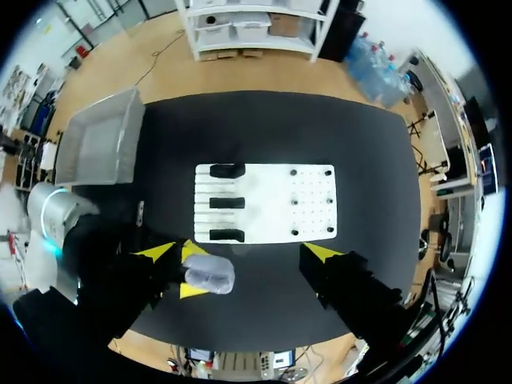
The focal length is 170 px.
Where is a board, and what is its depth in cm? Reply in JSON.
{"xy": [272, 205], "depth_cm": 32.7}
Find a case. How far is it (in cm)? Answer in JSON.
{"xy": [209, 274], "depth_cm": 14.5}
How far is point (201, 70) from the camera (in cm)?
125.6
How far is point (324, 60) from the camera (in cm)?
126.0
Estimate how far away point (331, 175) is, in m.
0.333
